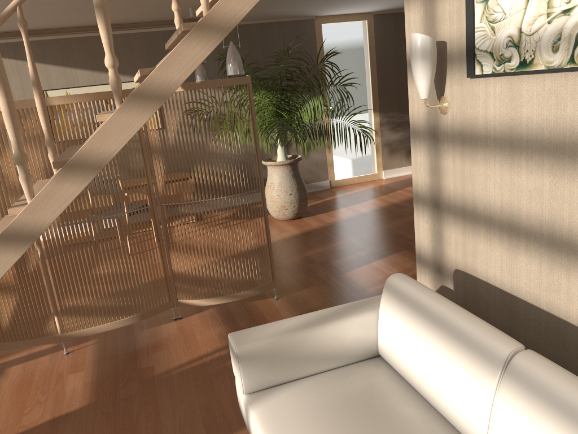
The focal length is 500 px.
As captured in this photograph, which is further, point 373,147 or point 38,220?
point 373,147

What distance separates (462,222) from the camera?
7.43 ft

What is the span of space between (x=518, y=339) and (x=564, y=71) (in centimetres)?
107

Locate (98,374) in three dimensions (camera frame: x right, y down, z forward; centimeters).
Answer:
(-115, 95, 303)

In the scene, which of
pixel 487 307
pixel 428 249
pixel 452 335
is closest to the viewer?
pixel 452 335

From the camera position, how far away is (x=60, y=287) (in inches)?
127

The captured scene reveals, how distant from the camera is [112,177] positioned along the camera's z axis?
127 inches

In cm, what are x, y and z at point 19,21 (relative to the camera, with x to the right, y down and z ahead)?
(-146, -106, 271)

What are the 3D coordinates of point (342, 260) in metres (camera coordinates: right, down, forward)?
(0.48, 0.38, 4.46)

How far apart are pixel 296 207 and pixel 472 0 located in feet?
13.1

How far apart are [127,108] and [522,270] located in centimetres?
173

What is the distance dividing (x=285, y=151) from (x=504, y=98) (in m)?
4.09

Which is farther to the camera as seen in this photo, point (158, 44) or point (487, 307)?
point (158, 44)

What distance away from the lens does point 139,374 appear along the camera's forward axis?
2973 mm

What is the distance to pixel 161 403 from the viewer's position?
105 inches

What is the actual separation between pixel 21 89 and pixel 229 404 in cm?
503

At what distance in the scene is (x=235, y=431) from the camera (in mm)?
2387

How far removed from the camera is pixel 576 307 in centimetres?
174

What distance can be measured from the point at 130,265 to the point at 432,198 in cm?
204

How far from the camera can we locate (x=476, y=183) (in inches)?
83.6

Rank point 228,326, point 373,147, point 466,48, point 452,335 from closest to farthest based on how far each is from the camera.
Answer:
1. point 452,335
2. point 466,48
3. point 228,326
4. point 373,147

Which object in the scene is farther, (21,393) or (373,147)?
(373,147)

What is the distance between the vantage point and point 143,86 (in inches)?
82.6
